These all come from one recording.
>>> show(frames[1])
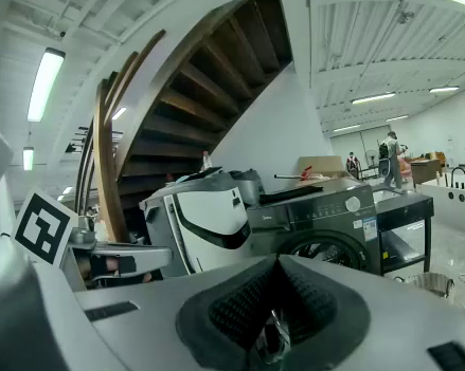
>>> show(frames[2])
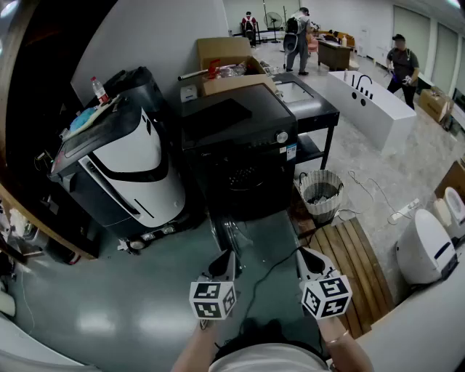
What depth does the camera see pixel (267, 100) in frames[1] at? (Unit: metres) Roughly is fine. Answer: Estimated at 2.1 metres.
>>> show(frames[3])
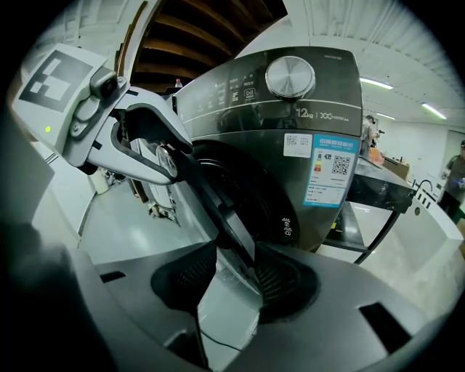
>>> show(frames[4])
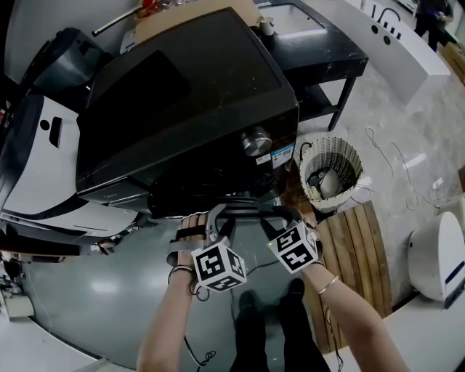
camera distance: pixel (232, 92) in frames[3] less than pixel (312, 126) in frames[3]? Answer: No
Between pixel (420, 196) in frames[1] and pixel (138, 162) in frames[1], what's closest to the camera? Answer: Pixel (420, 196) in frames[1] is the nearer one.
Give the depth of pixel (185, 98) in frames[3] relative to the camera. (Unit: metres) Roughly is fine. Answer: Its depth is about 0.2 metres.
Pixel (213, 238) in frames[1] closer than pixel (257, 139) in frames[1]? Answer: Yes
